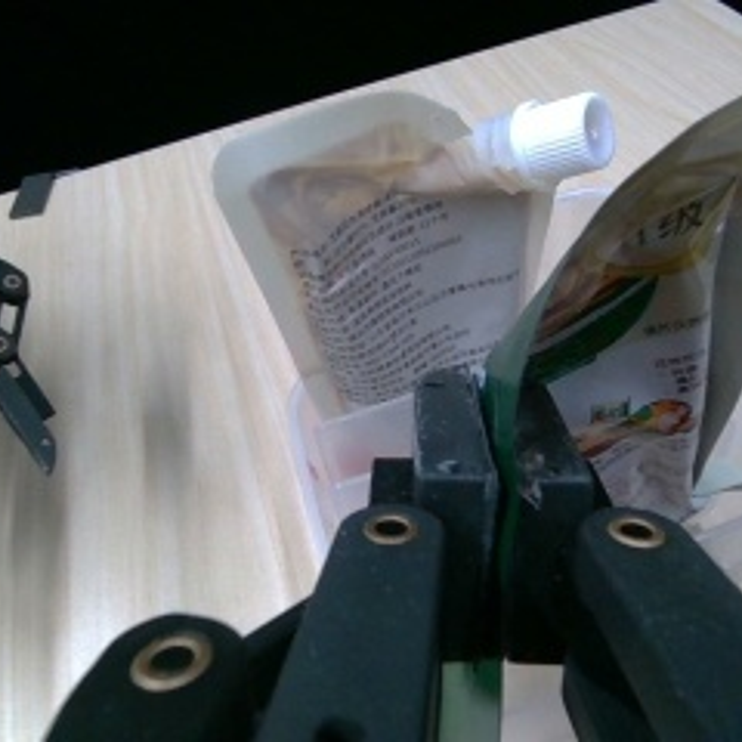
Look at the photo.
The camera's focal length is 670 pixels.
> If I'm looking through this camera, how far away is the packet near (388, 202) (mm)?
~165 mm
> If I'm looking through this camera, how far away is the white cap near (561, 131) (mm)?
~145 mm
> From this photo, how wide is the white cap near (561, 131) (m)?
~0.015 m
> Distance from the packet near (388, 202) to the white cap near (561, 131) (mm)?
~44 mm
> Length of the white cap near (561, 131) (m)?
~0.024 m
